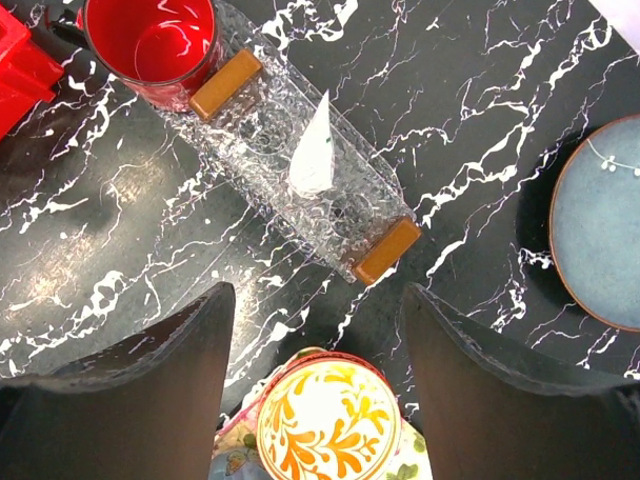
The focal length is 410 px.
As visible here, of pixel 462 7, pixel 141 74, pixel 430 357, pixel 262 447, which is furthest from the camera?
pixel 462 7

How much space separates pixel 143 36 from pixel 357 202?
23.1cm

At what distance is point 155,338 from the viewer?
0.304ft

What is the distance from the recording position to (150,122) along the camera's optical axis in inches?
14.49

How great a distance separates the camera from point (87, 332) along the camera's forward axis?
0.372 meters

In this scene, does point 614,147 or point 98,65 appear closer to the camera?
point 98,65

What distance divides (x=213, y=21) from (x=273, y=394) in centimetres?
27.5

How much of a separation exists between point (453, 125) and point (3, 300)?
441 mm

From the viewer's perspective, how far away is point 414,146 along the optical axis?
393 millimetres

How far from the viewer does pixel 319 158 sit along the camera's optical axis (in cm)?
22.4

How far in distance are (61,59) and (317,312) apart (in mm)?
319

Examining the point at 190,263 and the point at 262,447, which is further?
the point at 190,263

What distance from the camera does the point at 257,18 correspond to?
14.68 inches

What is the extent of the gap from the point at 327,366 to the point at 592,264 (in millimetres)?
289

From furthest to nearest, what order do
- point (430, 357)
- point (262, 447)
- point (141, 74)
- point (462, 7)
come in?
point (462, 7), point (141, 74), point (262, 447), point (430, 357)

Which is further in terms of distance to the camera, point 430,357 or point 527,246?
point 527,246

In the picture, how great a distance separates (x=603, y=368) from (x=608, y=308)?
74mm

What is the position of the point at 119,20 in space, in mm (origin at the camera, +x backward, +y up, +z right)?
(-310, 166, -152)

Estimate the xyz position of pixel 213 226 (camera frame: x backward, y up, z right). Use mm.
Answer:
(-378, 12, -98)

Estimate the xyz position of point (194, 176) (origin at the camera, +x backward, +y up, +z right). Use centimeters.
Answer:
(-37.4, 5.8, -11.4)

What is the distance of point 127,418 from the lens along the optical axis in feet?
0.217

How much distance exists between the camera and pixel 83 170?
364mm

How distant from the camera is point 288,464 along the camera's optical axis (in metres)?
0.337
